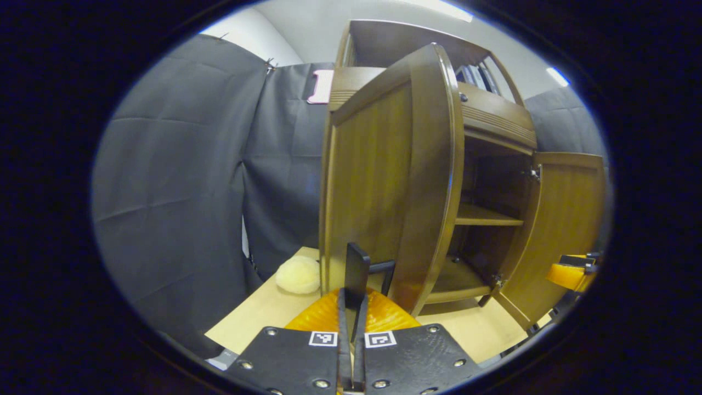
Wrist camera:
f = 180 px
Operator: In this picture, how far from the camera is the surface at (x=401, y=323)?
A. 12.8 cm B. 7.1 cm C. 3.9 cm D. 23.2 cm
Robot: B. 7.1 cm
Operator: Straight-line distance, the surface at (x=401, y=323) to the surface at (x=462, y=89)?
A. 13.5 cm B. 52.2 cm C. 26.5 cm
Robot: C. 26.5 cm
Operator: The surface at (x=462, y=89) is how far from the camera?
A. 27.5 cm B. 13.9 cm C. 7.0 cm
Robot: B. 13.9 cm
